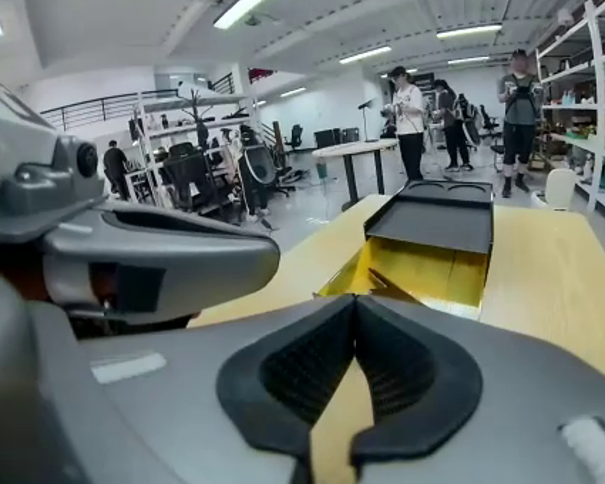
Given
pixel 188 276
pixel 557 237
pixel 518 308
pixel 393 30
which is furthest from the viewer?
pixel 393 30

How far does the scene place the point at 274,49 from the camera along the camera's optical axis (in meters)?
7.082

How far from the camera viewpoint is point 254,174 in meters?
5.073

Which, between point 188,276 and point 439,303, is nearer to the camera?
point 188,276

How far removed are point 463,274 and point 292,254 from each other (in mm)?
748

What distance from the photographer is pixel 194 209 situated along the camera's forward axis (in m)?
6.385

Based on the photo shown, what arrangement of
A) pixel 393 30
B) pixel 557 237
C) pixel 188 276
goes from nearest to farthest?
pixel 188 276 < pixel 557 237 < pixel 393 30

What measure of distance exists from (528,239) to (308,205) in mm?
6441

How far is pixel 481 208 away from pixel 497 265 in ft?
0.801

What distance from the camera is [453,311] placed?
1.769ft

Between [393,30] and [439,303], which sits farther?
[393,30]

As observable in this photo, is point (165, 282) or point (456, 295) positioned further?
point (456, 295)

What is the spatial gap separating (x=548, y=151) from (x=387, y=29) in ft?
27.464

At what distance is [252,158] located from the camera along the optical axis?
5.240m

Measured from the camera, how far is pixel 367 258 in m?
0.790

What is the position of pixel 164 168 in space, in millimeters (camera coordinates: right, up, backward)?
(-3754, 1734, -5321)

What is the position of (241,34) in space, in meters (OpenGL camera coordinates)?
(-2.807, 7.321, -5.827)

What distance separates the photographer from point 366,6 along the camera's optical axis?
4115 mm

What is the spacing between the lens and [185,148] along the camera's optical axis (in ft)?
17.818

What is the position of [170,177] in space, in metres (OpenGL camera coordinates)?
(-3.597, 1.537, -5.424)

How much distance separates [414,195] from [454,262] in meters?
0.373

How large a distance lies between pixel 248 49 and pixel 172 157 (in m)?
6.244

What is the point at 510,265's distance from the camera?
22.63 inches
